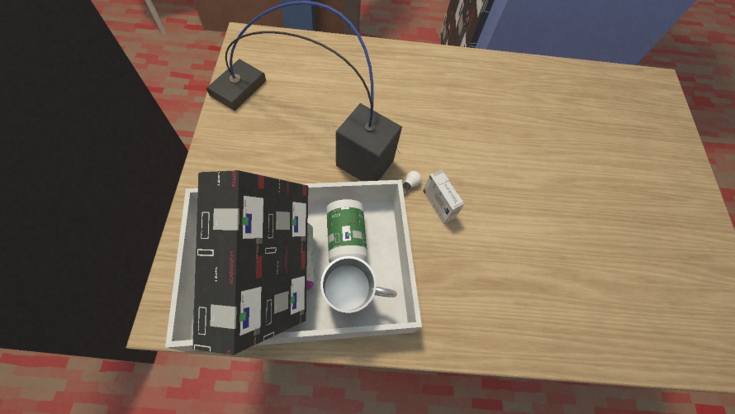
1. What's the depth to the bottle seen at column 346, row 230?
64.9 centimeters.
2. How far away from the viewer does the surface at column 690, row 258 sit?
The depth is 75.2 centimeters.
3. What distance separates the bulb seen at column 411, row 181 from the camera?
75.1 centimeters.
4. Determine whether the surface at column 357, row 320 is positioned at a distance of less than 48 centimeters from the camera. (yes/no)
no
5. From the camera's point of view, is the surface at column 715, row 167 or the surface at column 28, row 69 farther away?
Farther: the surface at column 715, row 167
